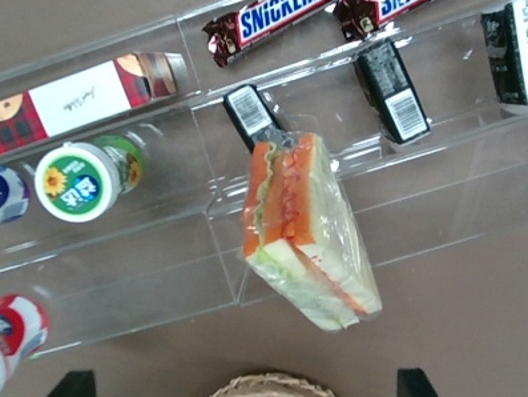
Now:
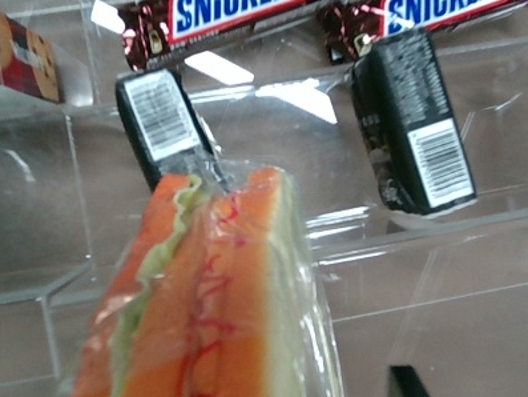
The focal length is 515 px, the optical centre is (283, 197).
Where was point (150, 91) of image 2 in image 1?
[242, 98]
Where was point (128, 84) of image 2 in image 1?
[229, 96]
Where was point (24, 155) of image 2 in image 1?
[158, 126]
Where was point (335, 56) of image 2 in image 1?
[348, 35]
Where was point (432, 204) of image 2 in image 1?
[403, 138]
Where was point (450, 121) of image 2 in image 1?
[409, 90]
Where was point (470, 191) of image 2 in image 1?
[424, 128]
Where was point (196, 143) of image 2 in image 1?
[269, 122]
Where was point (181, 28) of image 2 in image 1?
[246, 35]
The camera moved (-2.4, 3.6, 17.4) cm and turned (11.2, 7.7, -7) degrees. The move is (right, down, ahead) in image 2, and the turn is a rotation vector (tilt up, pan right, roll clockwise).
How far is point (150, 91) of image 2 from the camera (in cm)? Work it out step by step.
In image 1: (242, 98)
Lens distortion: small
Corrected for the turn = (242, 98) rotated by (-11.2, -7.7, 7) degrees = (179, 190)
Shift in y = 190 - 91 = 99 px
Pixels from centre = 190 - 197 = -7 px
Depth = (focal length · move down - pixels from centre · move ahead) / shift = (515 · 3.6 - (-7) · 17.4) / 99 = (1854 - (-121.8)) / 99 = 1975.8 / 99 = 20.0 cm
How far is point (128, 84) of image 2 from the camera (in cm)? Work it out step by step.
In image 1: (229, 96)
Lens distortion: small
Corrected for the turn = (229, 96) rotated by (-11.2, -7.7, 7) degrees = (166, 187)
Shift in y = 187 - 84 = 103 px
Pixels from centre = 187 - 197 = -10 px
Depth = (focal length · move down - pixels from centre · move ahead) / shift = (515 · 3.6 - (-10) · 17.4) / 103 = (1854 - (-174)) / 103 = 2028 / 103 = 19.7 cm
